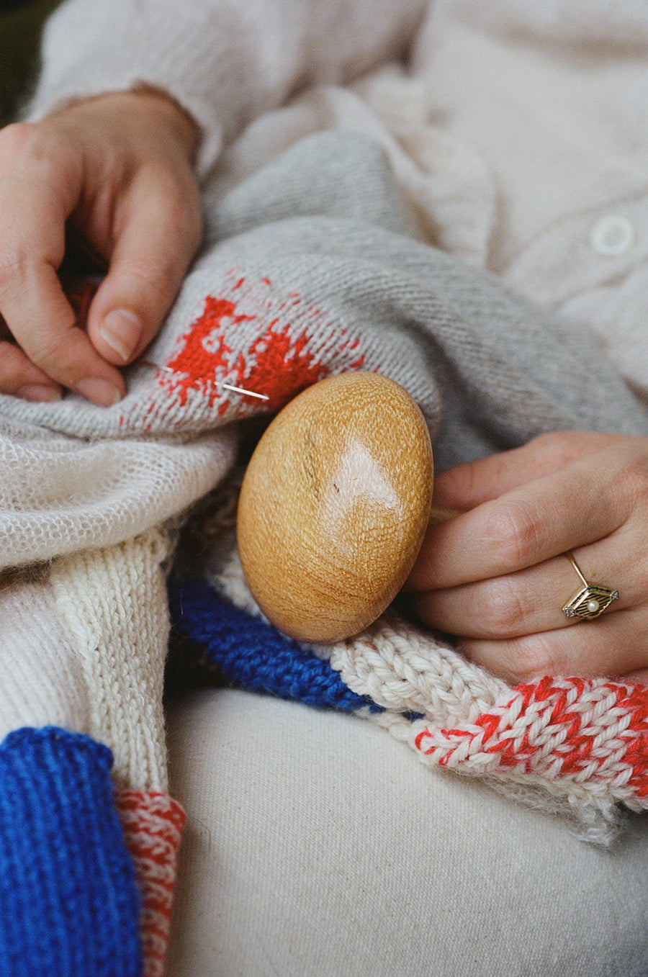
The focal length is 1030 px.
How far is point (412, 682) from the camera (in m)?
0.248
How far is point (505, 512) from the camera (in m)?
0.256
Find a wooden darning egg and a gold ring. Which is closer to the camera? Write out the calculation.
Wooden darning egg: pixel (336, 505), depth ≈ 23.6 cm
Gold ring: pixel (588, 597), depth ≈ 26.0 cm
Depths: 23.6 < 26.0
Answer: wooden darning egg
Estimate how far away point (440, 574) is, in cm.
26.2
